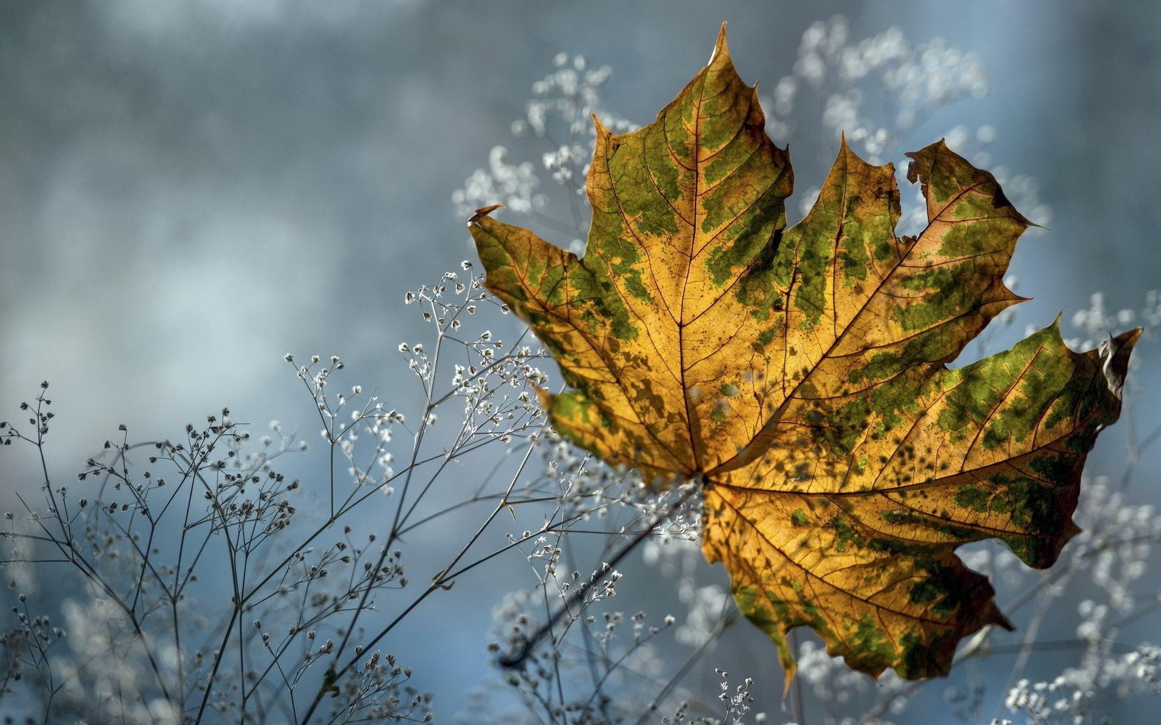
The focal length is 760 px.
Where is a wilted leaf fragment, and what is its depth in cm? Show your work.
Pixel: (814, 374)
Edges: (591, 174), (1046, 564)
Size in pixels = sqrt((1046 - 591)^2 + (564 - 174)^2) = 599 px
True size ≈ 11.5 cm
Depth = focal length * true size / size in pixels = 760 * 11.5 / 599 = 14.6 cm
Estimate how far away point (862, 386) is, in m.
0.148
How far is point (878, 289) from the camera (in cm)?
14.4
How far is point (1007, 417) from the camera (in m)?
0.145
